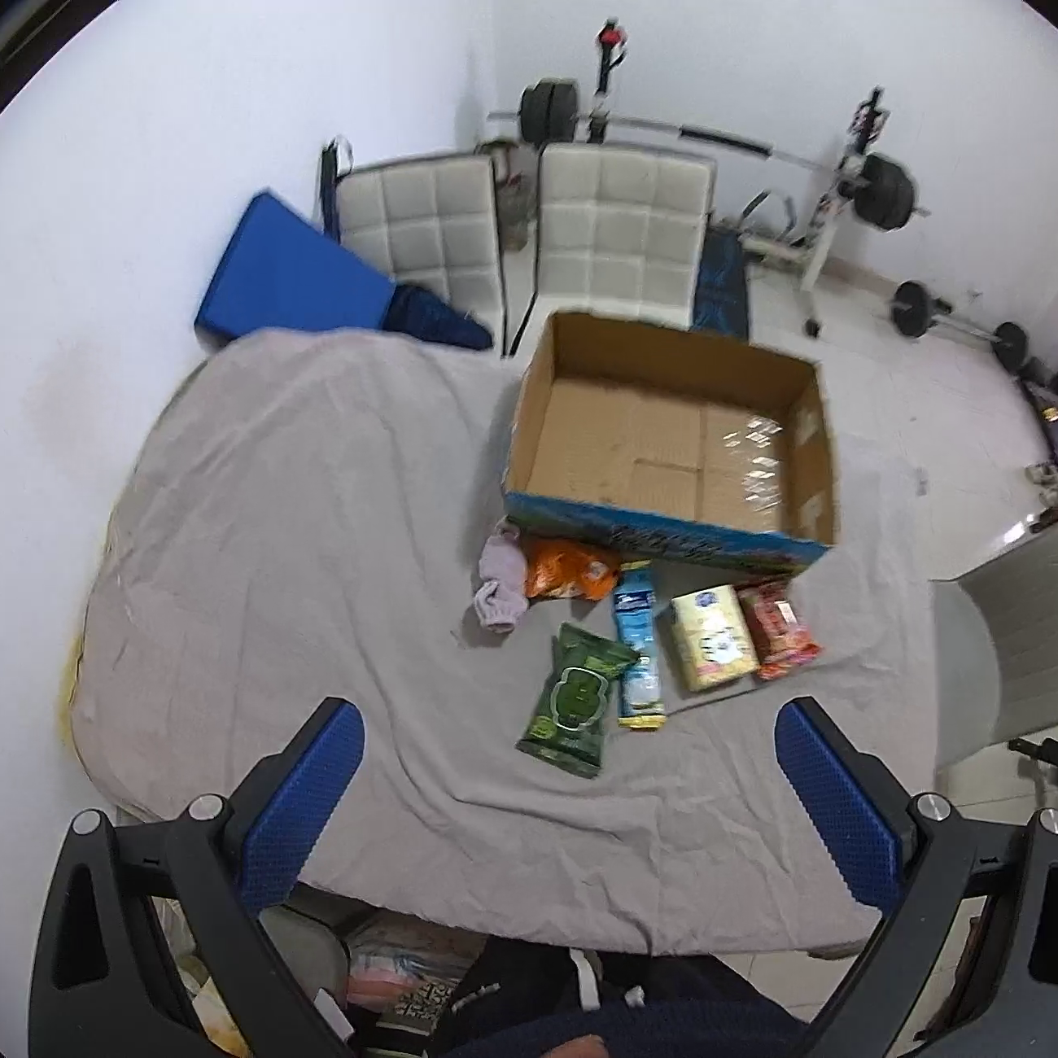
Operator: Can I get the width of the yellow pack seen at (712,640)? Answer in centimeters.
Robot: 7.2 centimeters.
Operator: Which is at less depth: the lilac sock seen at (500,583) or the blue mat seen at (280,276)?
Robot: The lilac sock.
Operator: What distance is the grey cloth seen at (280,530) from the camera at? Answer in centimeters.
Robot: 48.8 centimeters.
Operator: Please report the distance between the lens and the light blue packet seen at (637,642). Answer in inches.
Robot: 18.0 inches.
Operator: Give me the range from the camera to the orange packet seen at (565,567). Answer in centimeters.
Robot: 47.7 centimeters.
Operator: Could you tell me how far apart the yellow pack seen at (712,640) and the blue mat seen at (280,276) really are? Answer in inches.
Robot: 36.1 inches.
